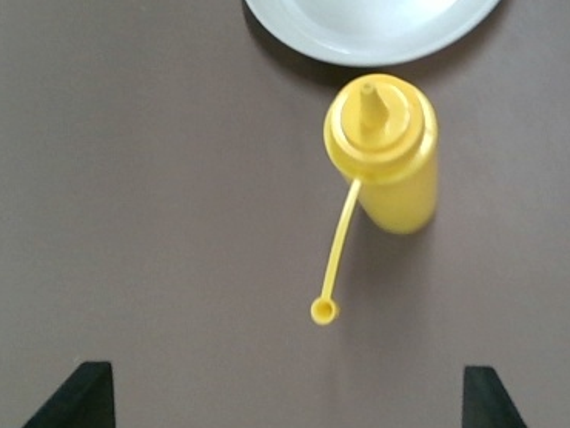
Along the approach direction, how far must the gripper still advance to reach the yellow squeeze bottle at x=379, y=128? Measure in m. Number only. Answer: 0.080
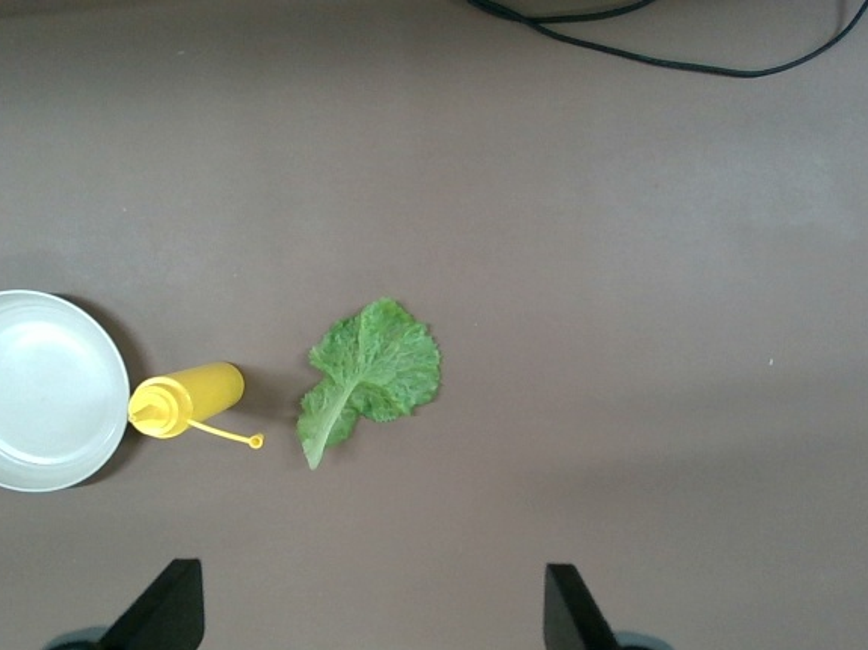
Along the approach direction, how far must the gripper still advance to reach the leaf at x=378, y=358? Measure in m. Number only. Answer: 0.402
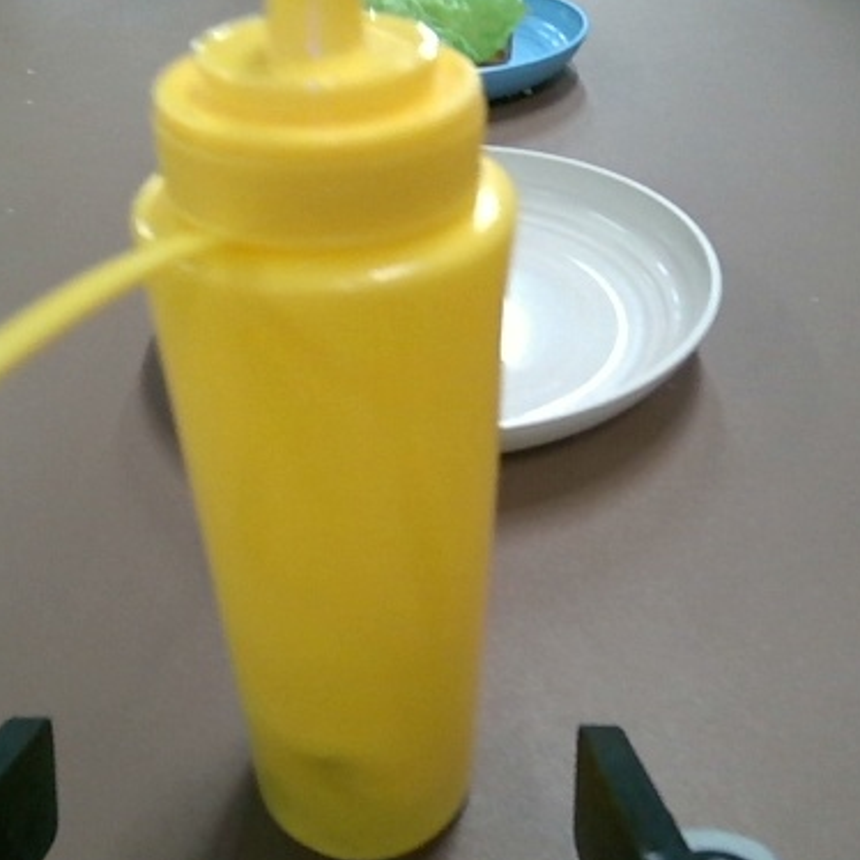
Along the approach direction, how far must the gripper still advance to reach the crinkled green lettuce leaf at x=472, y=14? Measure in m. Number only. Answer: 0.368
